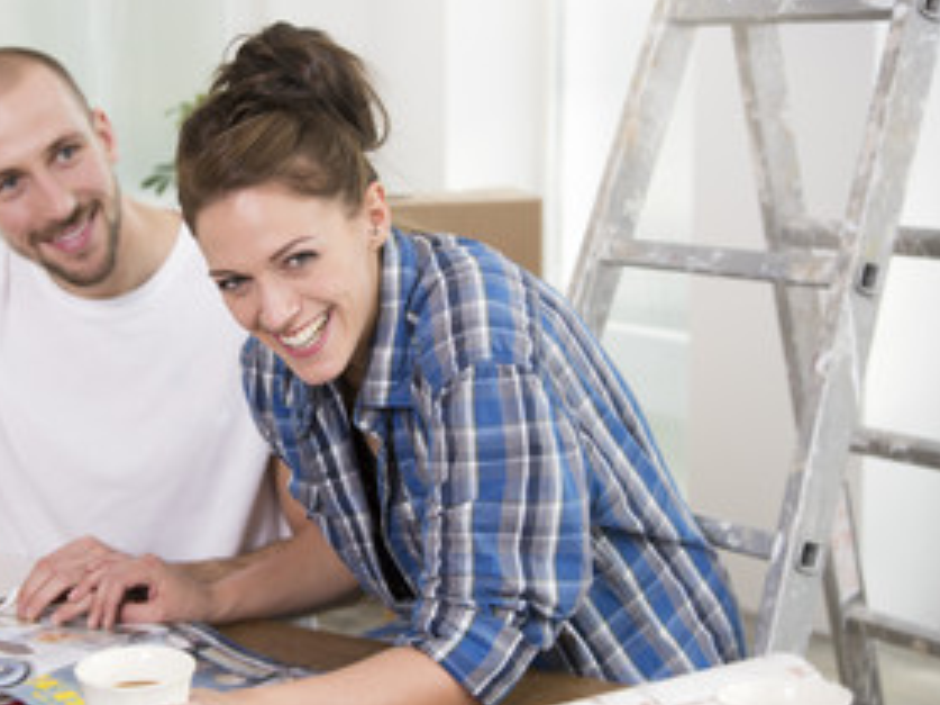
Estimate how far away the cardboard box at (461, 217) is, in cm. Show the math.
Opposite edges: (389, 197), (543, 253)
Real size ≈ 36.2 cm
Size in pixels = √((543 − 389)² + (253 − 197)²) = 164 px
Focal length ≈ 1670 px
Distance = focal length × real size ÷ size in pixels = 1670 × 36.2 ÷ 164 = 368.6 cm
